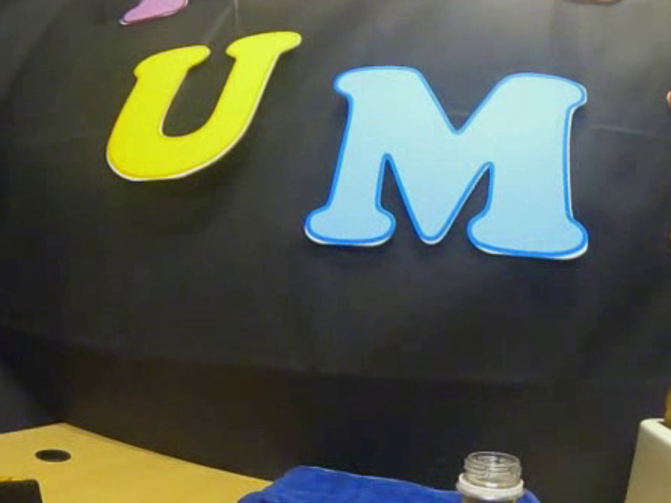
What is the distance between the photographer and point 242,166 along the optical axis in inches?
26.80

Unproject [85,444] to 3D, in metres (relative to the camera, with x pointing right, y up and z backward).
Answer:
(-0.411, -0.302, -0.615)

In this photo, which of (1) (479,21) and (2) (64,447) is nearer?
(2) (64,447)

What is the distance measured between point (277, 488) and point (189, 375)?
0.238 m

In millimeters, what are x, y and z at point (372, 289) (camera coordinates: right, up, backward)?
(45, -52, -583)

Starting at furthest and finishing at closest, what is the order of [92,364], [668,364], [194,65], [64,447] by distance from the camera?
1. [194,65]
2. [92,364]
3. [64,447]
4. [668,364]

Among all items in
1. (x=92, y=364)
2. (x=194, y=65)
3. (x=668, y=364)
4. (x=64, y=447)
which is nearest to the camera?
(x=668, y=364)

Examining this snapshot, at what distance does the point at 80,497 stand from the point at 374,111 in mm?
671

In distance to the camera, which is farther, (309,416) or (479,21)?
(479,21)

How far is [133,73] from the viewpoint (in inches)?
32.14

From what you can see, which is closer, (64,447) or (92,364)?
(64,447)

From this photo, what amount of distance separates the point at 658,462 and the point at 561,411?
0.163m

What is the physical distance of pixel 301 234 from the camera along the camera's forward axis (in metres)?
0.625

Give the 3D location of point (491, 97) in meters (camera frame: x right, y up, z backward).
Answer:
(0.206, 0.257, -0.627)

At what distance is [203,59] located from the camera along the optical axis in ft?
2.583

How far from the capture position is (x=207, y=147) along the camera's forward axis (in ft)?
2.276

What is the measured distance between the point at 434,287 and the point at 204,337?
1.046 ft

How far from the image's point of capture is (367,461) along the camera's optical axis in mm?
543

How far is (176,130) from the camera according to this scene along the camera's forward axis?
740 millimetres

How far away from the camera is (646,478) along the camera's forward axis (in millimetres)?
351

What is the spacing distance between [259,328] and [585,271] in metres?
0.422

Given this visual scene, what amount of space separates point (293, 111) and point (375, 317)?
14.63 inches

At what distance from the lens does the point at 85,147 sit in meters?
0.787
